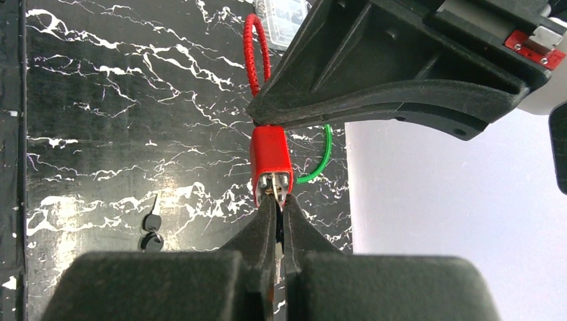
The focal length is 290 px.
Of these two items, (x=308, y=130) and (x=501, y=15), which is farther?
(x=308, y=130)

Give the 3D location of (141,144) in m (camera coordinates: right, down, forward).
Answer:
(-0.192, -0.025, 0.389)

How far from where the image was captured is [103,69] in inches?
14.18

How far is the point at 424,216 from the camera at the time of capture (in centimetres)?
72.5

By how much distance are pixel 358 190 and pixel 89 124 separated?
2.234 feet

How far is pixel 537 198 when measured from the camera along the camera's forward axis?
1.930ft

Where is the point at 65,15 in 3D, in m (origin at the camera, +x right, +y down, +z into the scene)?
(-0.254, -0.173, 0.333)

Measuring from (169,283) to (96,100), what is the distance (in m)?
0.397

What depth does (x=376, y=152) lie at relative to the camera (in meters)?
0.804

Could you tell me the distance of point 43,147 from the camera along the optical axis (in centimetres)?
30.8

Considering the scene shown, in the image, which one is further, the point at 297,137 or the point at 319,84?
the point at 297,137

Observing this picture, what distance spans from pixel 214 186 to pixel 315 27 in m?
0.369

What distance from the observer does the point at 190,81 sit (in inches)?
17.94

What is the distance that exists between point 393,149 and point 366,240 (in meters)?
0.268

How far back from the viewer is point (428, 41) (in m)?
0.125

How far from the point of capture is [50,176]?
311 mm

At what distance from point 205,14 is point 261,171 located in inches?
17.67

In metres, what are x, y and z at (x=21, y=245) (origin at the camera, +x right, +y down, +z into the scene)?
(-0.266, 0.083, 0.290)

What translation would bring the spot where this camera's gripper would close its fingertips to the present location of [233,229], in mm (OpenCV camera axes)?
(-79, 95, 349)

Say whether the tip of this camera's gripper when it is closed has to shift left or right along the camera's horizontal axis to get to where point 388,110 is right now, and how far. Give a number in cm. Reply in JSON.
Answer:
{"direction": "right", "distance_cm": 6.3}

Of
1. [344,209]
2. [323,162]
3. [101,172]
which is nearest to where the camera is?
[101,172]

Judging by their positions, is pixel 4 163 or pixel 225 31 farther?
pixel 225 31

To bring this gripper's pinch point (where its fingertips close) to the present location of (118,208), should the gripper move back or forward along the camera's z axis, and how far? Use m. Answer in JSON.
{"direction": "forward", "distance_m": 0.212}

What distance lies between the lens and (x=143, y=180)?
0.388m

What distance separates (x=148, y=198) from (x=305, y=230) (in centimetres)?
35.2

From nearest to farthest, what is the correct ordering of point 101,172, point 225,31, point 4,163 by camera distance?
point 4,163
point 101,172
point 225,31

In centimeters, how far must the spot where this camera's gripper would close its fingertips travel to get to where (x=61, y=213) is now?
29.2
